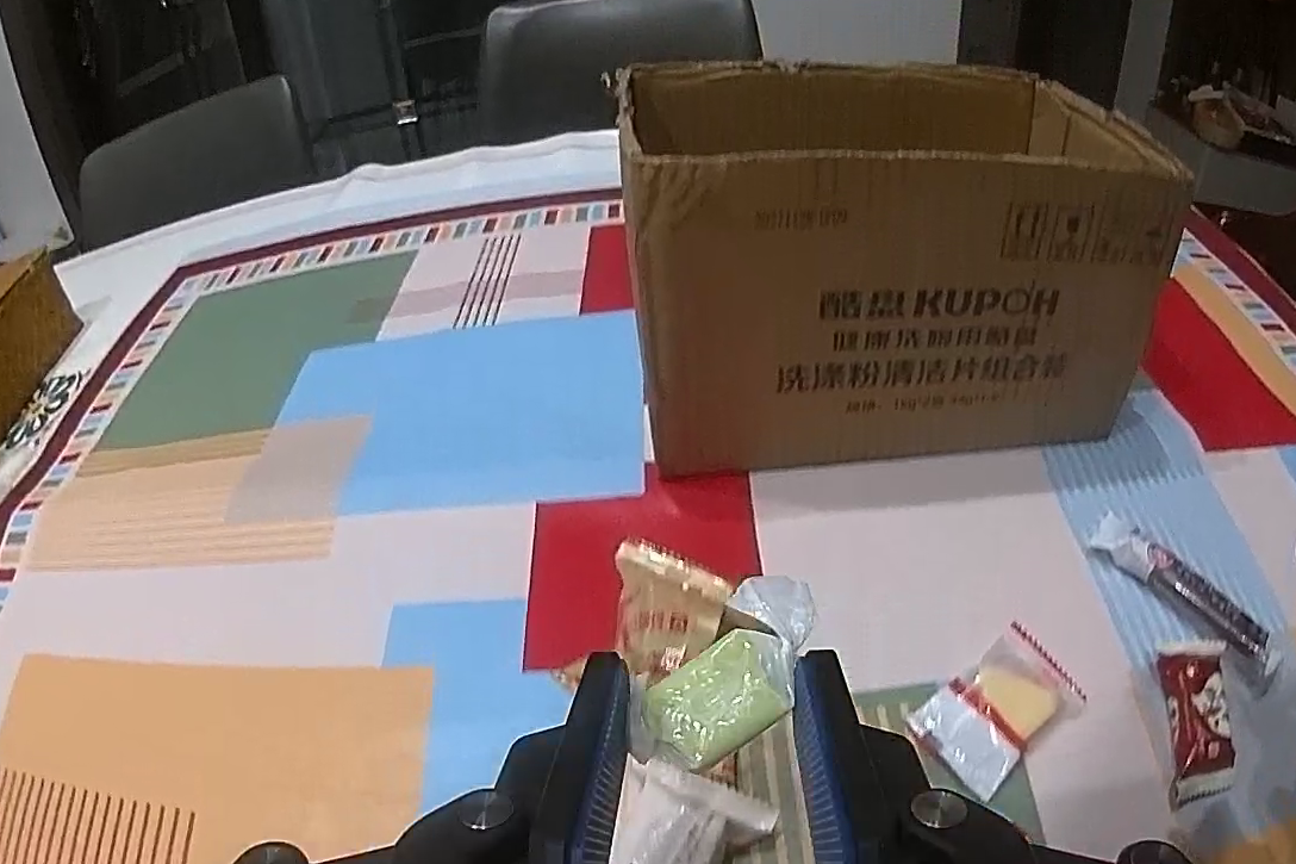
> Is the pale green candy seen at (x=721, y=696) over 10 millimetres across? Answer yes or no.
yes
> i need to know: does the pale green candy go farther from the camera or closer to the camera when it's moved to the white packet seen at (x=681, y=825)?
farther
